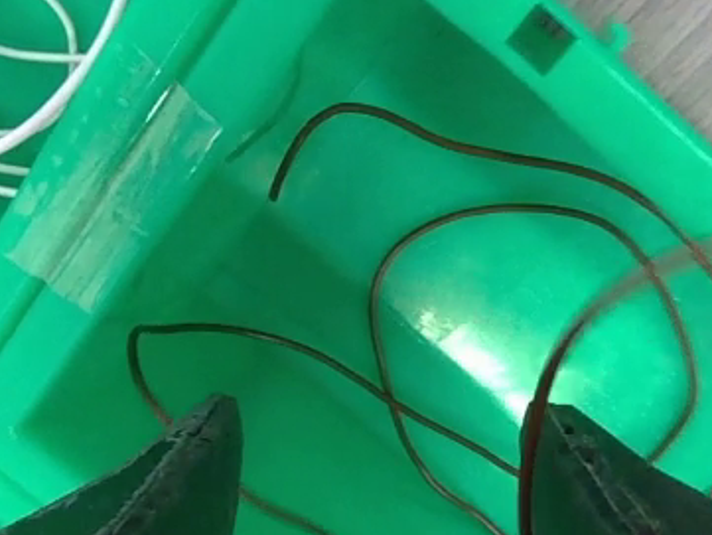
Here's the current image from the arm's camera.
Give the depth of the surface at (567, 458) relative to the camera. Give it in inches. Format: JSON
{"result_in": 4.2}

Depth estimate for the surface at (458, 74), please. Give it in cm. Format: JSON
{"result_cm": 18.6}

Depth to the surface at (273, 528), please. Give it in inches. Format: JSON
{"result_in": 6.7}

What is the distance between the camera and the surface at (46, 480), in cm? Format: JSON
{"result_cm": 15.1}

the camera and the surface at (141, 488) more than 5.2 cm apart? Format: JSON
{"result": true}

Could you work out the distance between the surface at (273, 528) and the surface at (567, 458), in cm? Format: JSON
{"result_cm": 8.2}

